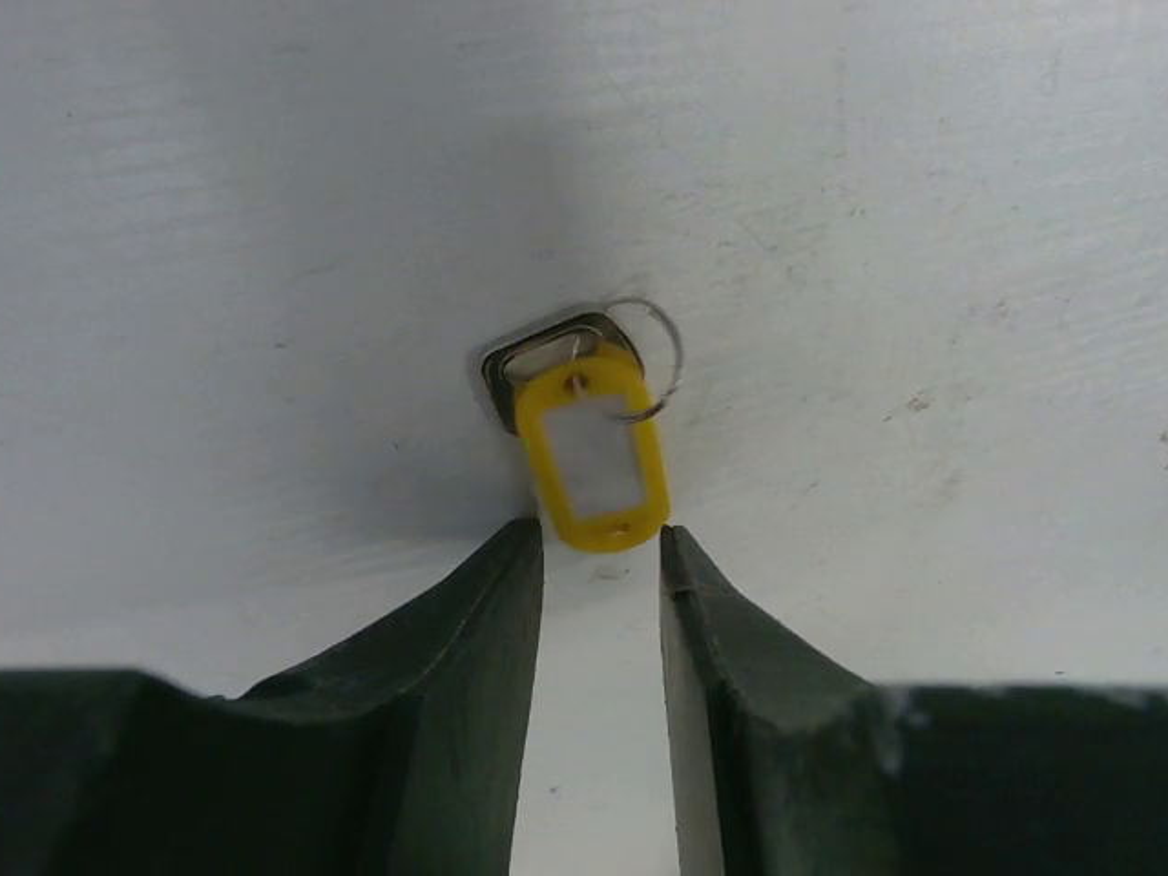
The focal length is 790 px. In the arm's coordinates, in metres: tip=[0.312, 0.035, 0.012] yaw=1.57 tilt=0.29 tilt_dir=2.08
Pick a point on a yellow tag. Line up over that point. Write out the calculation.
Yellow tag: pixel (594, 457)
Where the gripper would land: (598, 533)
Gap right in the image ≈ 0.000 m
Gap up in the image ≈ 0.019 m
Image right, in the arm's axes = (cos(yaw), sin(yaw)) = (cos(1.57), sin(1.57)) = (0.001, 1.000)
Image up, in the arm's axes = (-sin(yaw), cos(yaw)) = (-1.000, 0.001)
Move = gap right × image right + gap up × image up = 0.000 × (0.001, 1.000) + 0.019 × (-1.000, 0.001) = (-0.019, 0.000) m
New position = tip + move = (0.312, 0.035) + (-0.019, 0.000) = (0.293, 0.035) m
Length of the move = √((-0.019)² + 0.000²) = 0.019 m
Lined up before moving (within 0.02 m)? 0.019 < 0.02, so yes
